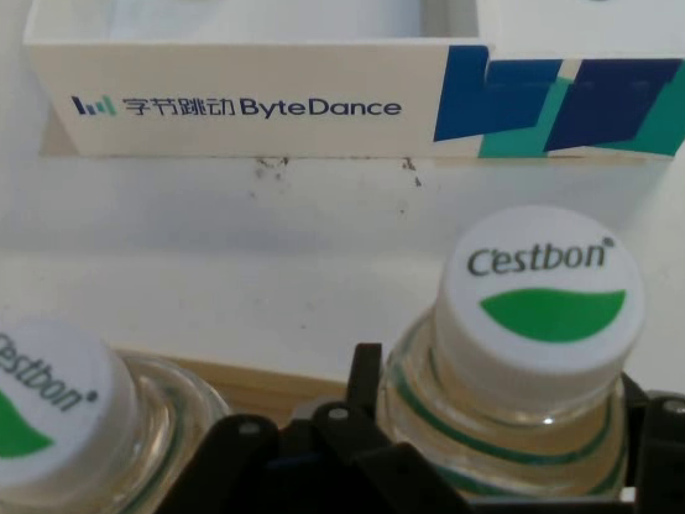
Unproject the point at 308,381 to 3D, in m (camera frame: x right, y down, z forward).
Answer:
(-0.014, 0.052, 0.314)

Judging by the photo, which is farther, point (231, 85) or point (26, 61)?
point (26, 61)

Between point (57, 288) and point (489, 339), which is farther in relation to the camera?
point (57, 288)

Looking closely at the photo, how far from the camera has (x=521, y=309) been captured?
123 mm

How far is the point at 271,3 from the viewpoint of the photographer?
42.7cm

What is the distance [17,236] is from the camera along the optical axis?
35.9cm

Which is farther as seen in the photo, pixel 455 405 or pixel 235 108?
pixel 235 108

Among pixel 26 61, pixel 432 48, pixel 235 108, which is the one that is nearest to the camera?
pixel 432 48

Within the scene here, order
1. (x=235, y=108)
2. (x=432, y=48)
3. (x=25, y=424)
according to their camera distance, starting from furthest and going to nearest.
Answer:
(x=235, y=108) → (x=432, y=48) → (x=25, y=424)

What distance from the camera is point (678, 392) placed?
1.045ft

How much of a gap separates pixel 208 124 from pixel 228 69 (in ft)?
0.13

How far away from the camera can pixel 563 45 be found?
1.034 feet

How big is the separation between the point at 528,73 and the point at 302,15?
6.13 inches

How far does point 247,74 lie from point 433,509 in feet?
0.84

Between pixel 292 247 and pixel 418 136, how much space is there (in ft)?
0.27

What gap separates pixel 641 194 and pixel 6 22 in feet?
1.17

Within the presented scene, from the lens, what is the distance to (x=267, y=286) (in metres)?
0.34

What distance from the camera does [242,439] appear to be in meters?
0.13

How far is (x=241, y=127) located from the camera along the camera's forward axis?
0.36 m

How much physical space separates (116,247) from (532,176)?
205mm

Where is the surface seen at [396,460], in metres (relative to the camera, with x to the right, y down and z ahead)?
(0.008, 0.031, 0.114)

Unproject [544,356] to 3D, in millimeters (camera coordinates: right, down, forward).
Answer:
(32, 16, 119)

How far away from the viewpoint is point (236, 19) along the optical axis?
0.42 metres
